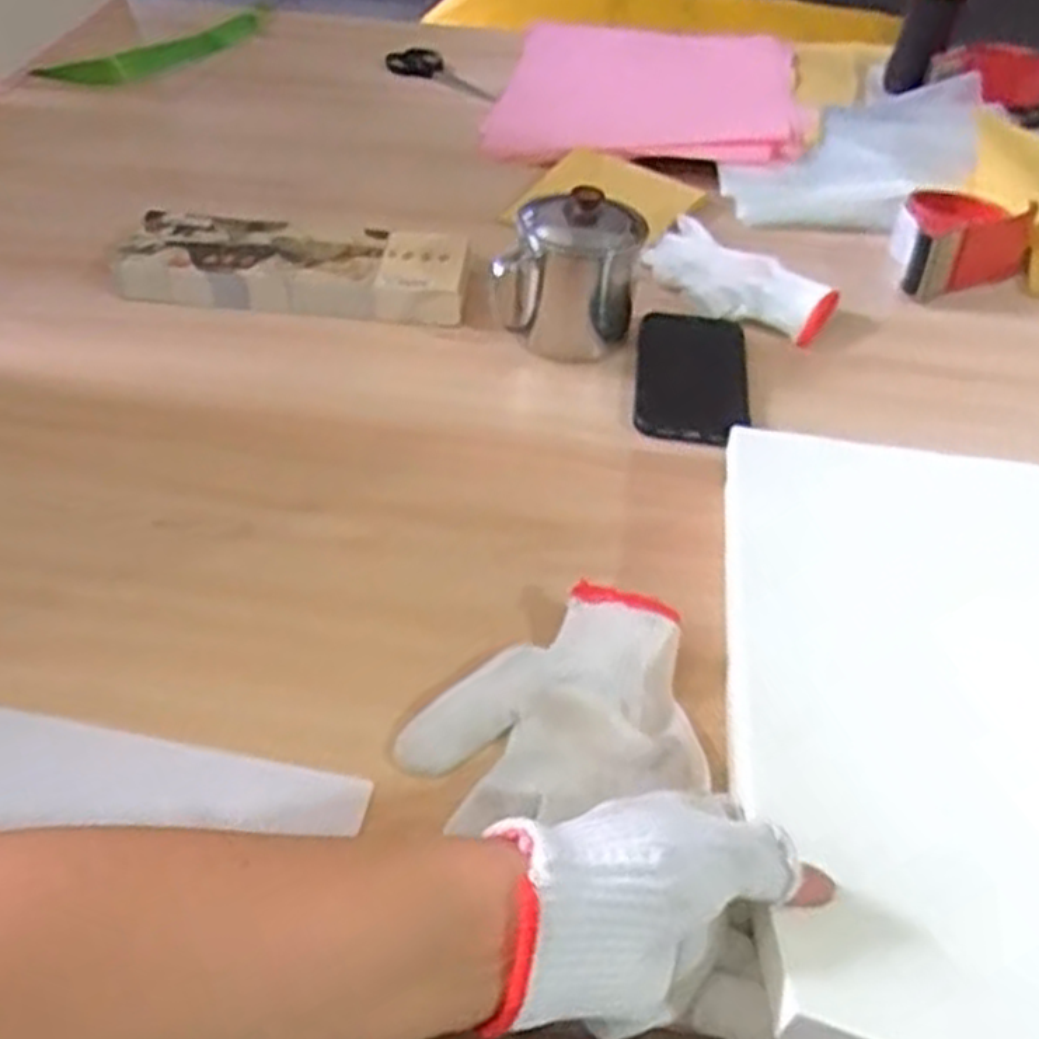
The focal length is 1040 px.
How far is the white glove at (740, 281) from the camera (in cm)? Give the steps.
Opposite edges: (653, 243), (822, 329)
Physical size ≈ 15.2 cm
Size in pixels = √((822 - 653)² + (329 - 243)²) = 190 px
Depth = focal length × physical size / size in pixels = 1040 × 15.2 / 190 = 83.2 cm
